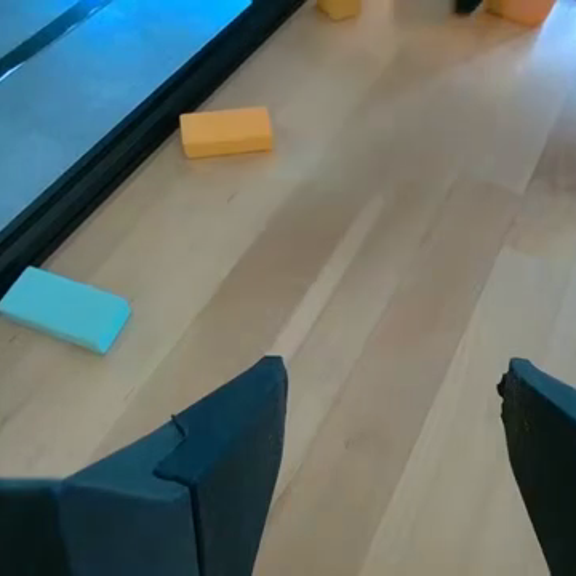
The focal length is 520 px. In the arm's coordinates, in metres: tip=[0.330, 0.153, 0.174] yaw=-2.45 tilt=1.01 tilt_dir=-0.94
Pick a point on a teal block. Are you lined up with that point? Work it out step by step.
Teal block: pixel (66, 308)
Where the gripper would land if lowered straight down: (337, 551)
Error right in the picture ≈ -0.151 m
Error up in the picture ≈ 0.113 m
Picture right, in the arm's axes = (cos(yaw), sin(yaw)) = (cos(-2.45), sin(-2.45)) = (-0.770, -0.638)
Picture up, in the arm's axes = (-sin(yaw), cos(yaw)) = (0.638, -0.770)
Move = error right · picture right + error up · picture up = -0.151 · (-0.770, -0.638) + 0.113 · (0.638, -0.770) = (0.188, 0.009) m
New position = tip + move = (0.330, 0.153) + (0.188, 0.009) = (0.518, 0.162) m
Length of the move = √(0.188² + 0.009²) = 0.188 m
Lined up (within 0.02 m)? 0.188 ≥ 0.02, so no
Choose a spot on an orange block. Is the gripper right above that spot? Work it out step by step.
Orange block: pixel (224, 132)
Where the gripper would land if lowered straight down: (337, 551)
Error right in the picture ≈ -0.085 m
Error up in the picture ≈ 0.255 m
Picture right, in the arm's axes = (cos(yaw), sin(yaw)) = (cos(-2.45), sin(-2.45)) = (-0.770, -0.638)
Picture up, in the arm's axes = (-sin(yaw), cos(yaw)) = (0.638, -0.770)
Move = error right · picture right + error up · picture up = -0.085 · (-0.770, -0.638) + 0.255 · (0.638, -0.770) = (0.228, -0.142) m
New position = tip + move = (0.330, 0.153) + (0.228, -0.142) = (0.558, 0.011) m
Length of the move = √(0.228² + (-0.142)²) = 0.269 m
Lined up (within 0.02 m)? 0.269 ≥ 0.02, so no
